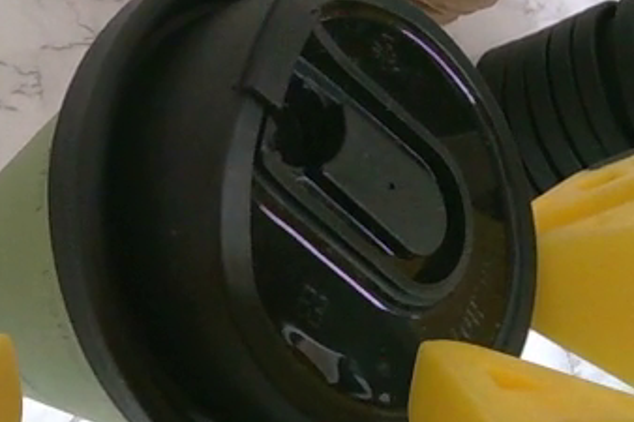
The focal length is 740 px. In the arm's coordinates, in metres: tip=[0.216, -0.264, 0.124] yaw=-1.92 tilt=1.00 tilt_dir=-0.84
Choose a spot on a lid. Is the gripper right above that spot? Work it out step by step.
Lid: at (308, 227)
Where the gripper would land: (218, 375)
Gap right in the image ≈ 0.005 m
Gap up in the image ≈ 0.019 m
Image right, in the arm's axes = (cos(yaw), sin(yaw)) = (cos(-1.92), sin(-1.92)) = (-0.342, -0.940)
Image up, in the arm's axes = (-sin(yaw), cos(yaw)) = (0.940, -0.342)
Move = gap right * image right + gap up * image up = 0.005 * (-0.342, -0.940) + 0.019 * (0.940, -0.342) = (0.016, -0.011) m
Target = tip + move = (0.216, -0.264) + (0.016, -0.011) = (0.232, -0.275) m
Distance to move = sqrt(0.016^2 + (-0.011)^2) = 0.019 m
Lined up (within 0.02 m)? 0.019 < 0.02, so yes
